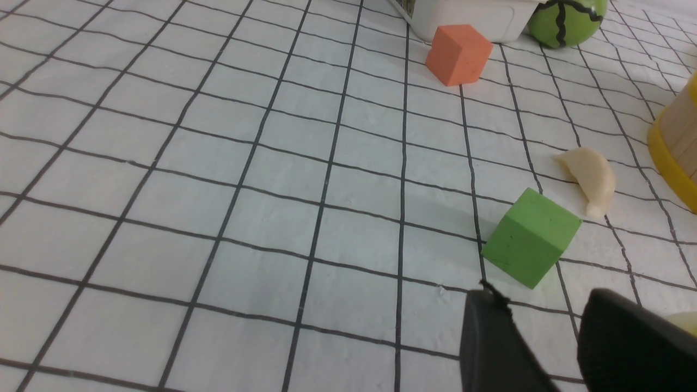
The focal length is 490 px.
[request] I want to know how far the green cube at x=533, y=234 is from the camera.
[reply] 263 millimeters
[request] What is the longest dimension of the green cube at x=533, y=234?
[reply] 48 millimeters
